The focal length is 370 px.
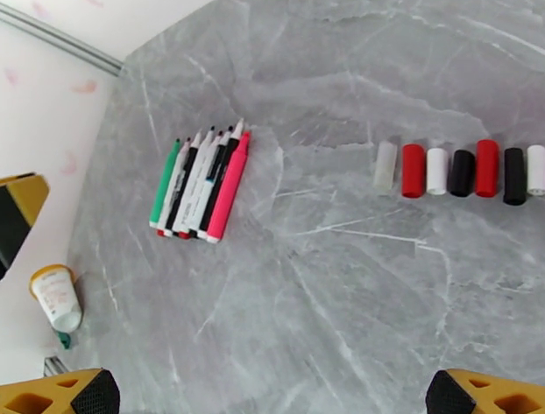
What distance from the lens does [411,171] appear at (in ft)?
0.844

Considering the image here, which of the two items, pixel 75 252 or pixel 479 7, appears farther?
pixel 75 252

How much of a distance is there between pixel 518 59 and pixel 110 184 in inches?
24.87

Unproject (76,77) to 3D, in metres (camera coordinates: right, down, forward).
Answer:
(-0.467, -0.312, 0.752)

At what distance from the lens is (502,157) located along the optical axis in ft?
0.737

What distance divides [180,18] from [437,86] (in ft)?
1.823

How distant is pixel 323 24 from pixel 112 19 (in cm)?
51.5

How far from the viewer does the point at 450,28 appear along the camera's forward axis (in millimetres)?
274

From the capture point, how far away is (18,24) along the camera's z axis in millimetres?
599

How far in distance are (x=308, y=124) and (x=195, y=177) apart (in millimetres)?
149

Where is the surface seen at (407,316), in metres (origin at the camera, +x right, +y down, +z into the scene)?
(0.096, 0.077, 0.242)

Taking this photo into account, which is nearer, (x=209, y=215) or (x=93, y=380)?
(x=93, y=380)

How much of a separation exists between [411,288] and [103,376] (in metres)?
0.218

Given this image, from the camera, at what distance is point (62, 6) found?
1.952 ft

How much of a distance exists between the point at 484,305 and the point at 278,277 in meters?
0.180

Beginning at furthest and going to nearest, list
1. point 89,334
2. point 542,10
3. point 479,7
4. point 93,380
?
point 89,334, point 479,7, point 542,10, point 93,380

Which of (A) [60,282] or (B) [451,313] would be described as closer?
(B) [451,313]

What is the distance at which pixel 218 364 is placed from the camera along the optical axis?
0.344 metres

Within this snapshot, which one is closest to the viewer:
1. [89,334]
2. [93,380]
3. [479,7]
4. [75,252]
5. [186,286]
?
[93,380]

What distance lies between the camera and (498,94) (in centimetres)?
23.5

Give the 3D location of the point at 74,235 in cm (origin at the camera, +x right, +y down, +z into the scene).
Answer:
(-40.9, 5.8, 68.7)

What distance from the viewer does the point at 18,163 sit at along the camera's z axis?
662 mm

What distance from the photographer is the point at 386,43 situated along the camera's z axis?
1.036 ft
